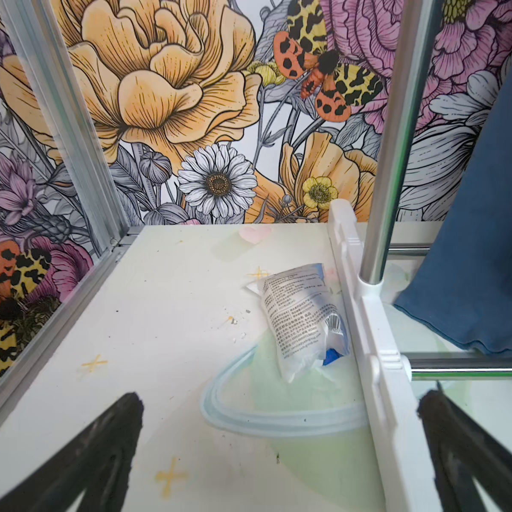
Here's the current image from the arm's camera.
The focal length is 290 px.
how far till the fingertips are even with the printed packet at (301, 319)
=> 0.155 m
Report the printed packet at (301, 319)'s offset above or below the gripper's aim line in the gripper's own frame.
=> Down by 0.094 m
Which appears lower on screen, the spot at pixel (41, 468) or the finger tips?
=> The spot at pixel (41, 468)
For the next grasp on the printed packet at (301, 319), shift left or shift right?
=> Right
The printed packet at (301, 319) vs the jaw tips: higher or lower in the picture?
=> Higher
